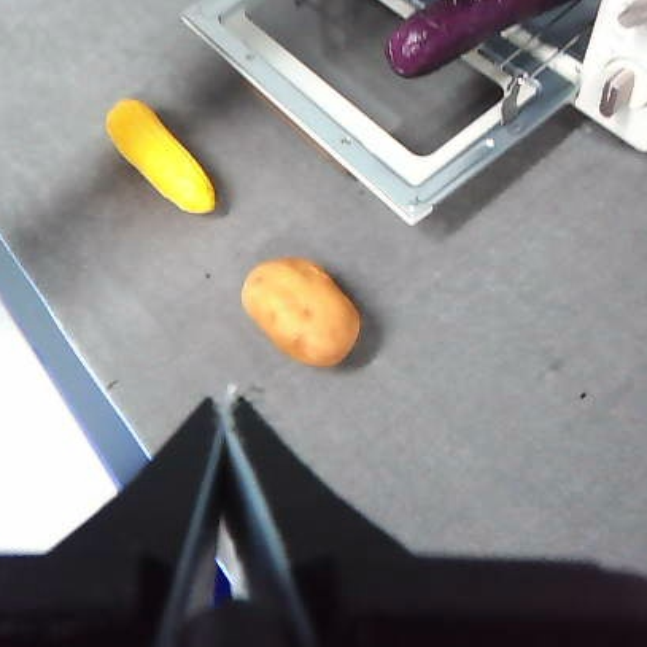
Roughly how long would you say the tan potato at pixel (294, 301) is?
Measured along its longest side, the tan potato at pixel (294, 301) is about 8.8 cm.
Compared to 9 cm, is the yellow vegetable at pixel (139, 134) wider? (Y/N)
N.
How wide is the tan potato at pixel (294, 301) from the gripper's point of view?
The real width of the tan potato at pixel (294, 301) is roughly 5.8 cm.
